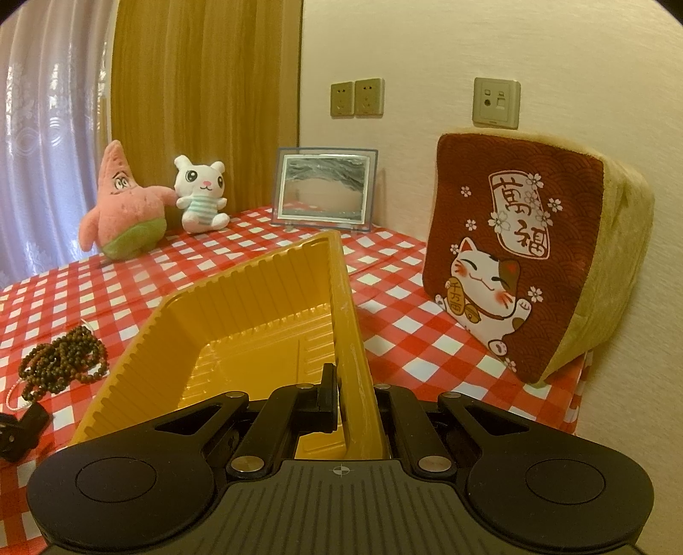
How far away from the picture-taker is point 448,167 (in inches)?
13.77

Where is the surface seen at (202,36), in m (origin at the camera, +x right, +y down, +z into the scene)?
(-0.330, -0.612, 0.514)

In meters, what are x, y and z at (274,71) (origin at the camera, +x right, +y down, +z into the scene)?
(-0.179, -0.593, 0.683)

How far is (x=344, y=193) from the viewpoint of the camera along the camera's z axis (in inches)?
25.12

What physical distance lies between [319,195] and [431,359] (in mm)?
457

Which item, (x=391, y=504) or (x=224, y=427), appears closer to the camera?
(x=391, y=504)

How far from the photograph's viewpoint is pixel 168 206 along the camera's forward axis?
2.023ft

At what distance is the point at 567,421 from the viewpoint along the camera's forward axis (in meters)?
0.248

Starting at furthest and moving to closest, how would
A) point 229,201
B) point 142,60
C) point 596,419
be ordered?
point 229,201 > point 142,60 > point 596,419

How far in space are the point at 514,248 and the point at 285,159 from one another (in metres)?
0.535

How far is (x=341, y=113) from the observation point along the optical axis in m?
0.681

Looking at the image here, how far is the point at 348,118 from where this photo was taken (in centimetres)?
67.1

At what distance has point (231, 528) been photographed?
1.52 inches

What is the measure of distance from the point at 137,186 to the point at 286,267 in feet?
1.582

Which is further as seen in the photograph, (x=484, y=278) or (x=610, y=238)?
(x=484, y=278)

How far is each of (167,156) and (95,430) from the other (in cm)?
66.2

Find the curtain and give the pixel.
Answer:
[39,171]

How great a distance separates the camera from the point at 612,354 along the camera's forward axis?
1.228 feet
